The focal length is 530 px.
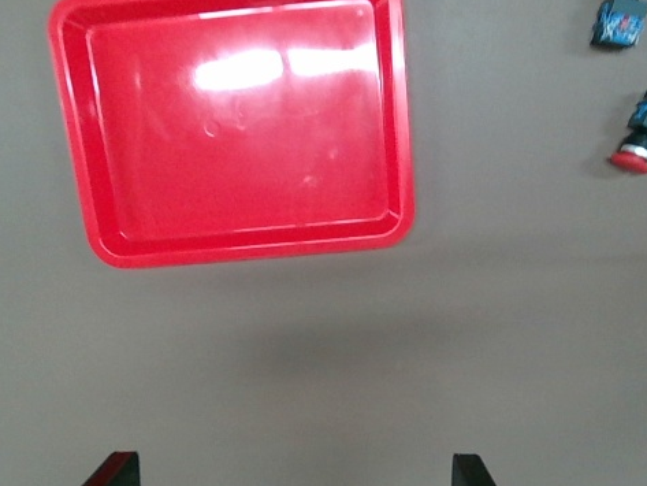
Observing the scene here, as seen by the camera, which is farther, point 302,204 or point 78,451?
point 78,451

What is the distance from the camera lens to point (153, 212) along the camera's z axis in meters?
0.569

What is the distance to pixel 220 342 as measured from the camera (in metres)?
0.600

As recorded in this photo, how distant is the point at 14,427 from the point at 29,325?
13.8 centimetres

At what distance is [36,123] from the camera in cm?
55.4

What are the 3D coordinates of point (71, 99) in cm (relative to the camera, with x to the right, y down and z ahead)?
(-24.2, -13.8, 51.7)

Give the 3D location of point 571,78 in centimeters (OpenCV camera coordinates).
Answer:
(24.7, -16.4, 53.0)

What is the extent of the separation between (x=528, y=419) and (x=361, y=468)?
205mm

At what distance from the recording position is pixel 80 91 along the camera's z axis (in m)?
0.526

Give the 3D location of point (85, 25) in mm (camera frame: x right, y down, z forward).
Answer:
(-232, -212, 527)

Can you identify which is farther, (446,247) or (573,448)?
(573,448)

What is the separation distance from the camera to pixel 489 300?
0.577 meters

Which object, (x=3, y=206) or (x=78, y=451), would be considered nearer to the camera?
(x=3, y=206)

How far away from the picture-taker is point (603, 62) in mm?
526

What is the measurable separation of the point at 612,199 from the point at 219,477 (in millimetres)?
550

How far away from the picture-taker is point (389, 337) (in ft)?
1.937

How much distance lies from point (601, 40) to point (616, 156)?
0.370ft

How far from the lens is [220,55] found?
532 millimetres

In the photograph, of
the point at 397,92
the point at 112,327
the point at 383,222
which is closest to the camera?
the point at 397,92

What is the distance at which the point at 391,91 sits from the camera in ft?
1.685

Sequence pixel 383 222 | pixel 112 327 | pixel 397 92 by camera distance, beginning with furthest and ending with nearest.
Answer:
1. pixel 112 327
2. pixel 383 222
3. pixel 397 92

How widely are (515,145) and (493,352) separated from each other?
0.228 metres

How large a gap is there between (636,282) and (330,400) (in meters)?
0.364
